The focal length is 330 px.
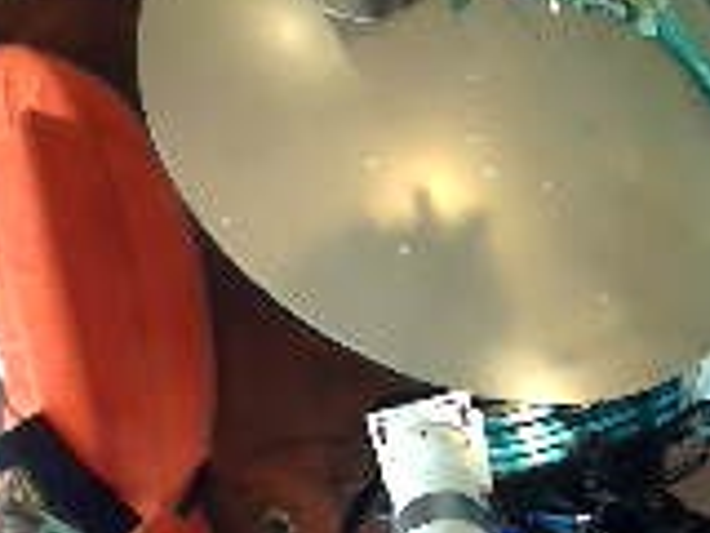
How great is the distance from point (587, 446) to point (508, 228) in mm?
318

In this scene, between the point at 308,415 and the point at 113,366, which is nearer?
the point at 113,366

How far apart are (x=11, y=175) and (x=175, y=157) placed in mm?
588

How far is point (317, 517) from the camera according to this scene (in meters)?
1.044

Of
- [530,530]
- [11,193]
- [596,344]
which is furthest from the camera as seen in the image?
[11,193]

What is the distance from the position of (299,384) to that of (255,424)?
24.3 cm

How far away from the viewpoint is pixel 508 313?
0.305 meters

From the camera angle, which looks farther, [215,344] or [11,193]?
[215,344]

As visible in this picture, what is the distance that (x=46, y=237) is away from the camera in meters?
0.509

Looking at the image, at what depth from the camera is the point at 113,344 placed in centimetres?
59.8

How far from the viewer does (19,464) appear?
1.285 ft

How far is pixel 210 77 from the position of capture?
32.6cm

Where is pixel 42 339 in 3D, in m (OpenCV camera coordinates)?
(-0.665, 0.121, 0.507)

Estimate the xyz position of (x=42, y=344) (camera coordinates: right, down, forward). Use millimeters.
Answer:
(-668, 131, 507)

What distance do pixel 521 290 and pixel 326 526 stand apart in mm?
1257

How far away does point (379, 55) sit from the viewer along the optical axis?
1.014 ft

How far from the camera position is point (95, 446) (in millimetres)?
506

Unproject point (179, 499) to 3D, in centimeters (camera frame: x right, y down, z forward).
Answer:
(-68.1, 90.7, 97.5)

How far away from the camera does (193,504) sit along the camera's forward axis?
101.3 cm

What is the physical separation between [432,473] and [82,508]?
2.323ft

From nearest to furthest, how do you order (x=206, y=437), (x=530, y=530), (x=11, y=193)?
(x=530, y=530)
(x=11, y=193)
(x=206, y=437)

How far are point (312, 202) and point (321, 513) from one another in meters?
1.233

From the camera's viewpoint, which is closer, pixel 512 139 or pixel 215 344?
pixel 512 139
